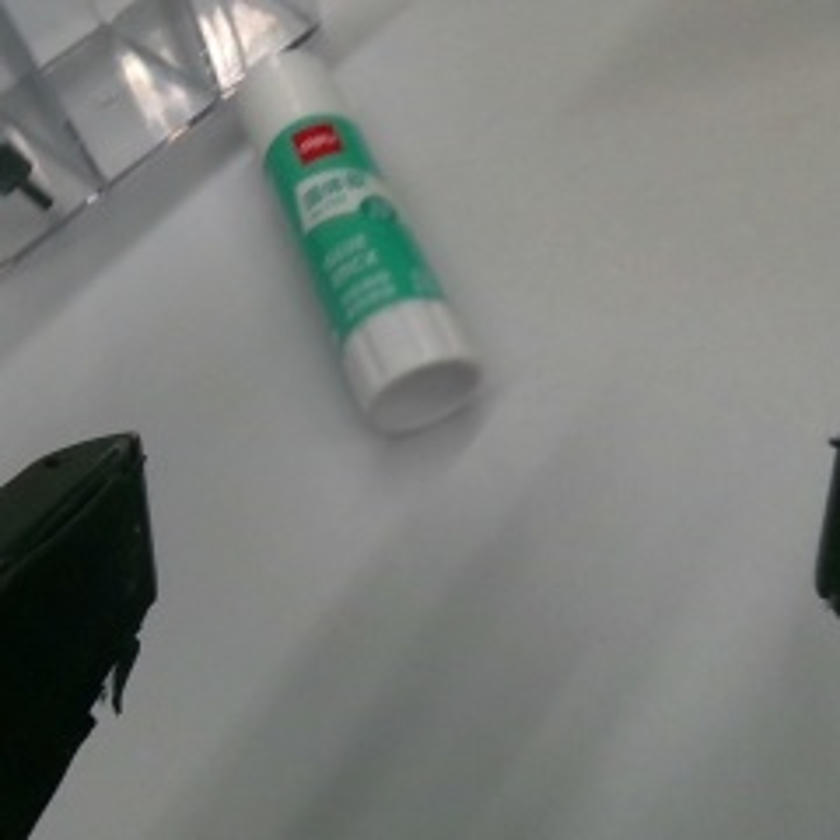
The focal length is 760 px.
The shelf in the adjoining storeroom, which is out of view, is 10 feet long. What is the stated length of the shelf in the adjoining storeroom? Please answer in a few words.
10 feet
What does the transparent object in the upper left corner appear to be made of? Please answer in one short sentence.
It appears to be made of clear plastic.
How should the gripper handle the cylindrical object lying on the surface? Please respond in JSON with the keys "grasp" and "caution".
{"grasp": "Close the jaws gently across the sides of the cylinder, near its middle.", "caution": "Avoid squeezing too hard, and keep clear of the transparent object near its far end."}
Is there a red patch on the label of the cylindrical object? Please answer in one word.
Yes
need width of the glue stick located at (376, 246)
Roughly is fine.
Roughly 2 centimeters.
